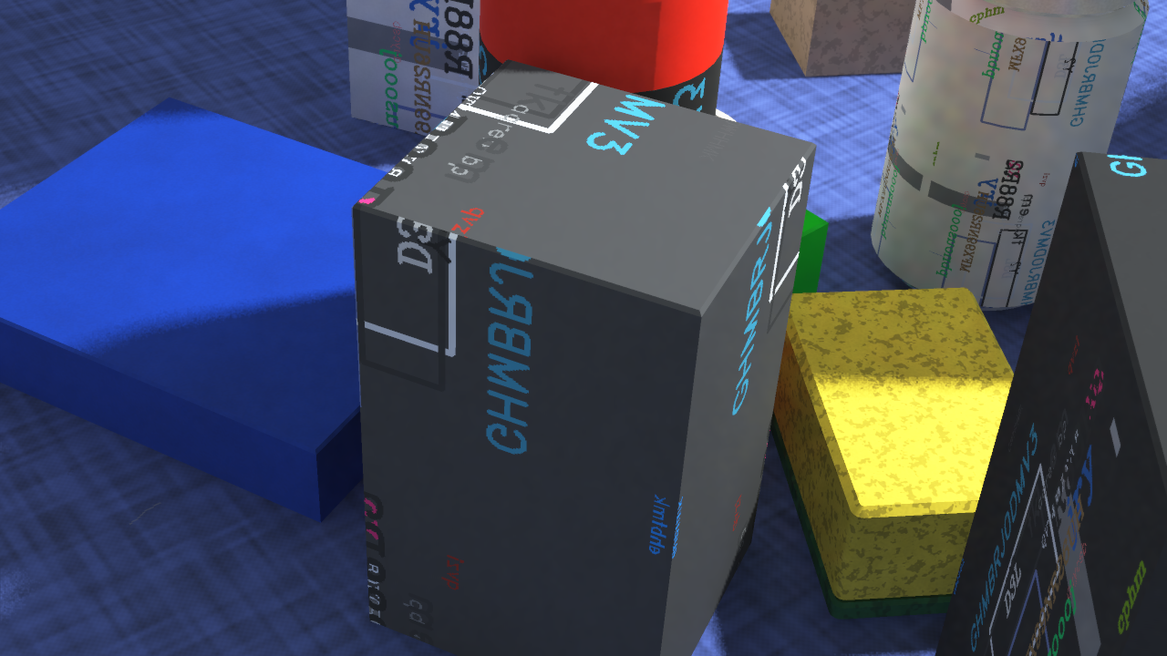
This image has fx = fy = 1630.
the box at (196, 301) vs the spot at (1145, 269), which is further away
the box at (196, 301)
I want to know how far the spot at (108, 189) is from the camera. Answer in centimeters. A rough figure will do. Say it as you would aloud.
forty-nine centimetres
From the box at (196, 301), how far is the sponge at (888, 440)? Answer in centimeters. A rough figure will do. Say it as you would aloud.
nineteen centimetres
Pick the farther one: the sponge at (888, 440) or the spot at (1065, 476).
the sponge at (888, 440)
